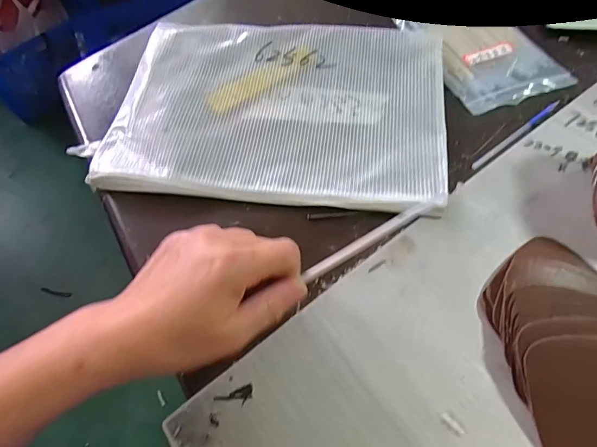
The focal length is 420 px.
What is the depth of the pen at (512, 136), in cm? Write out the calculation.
Edges: (472, 169), (559, 102)
True span parallel to the image plane ≈ 10.4 cm
Span in pixels = √((559 - 472)² + (169 - 102)²) = 110 px
Depth = focal length · true span / span in pixels = 420 · 10.4 / 110 = 39.7 cm
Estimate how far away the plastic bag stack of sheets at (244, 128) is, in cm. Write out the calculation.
Edges: (91, 152), (447, 177)
True span parallel to the image plane ≈ 35.6 cm
Span in pixels = √((447 - 91)² + (177 - 152)²) = 357 px
Depth = focal length · true span / span in pixels = 420 · 35.6 / 357 = 41.9 cm
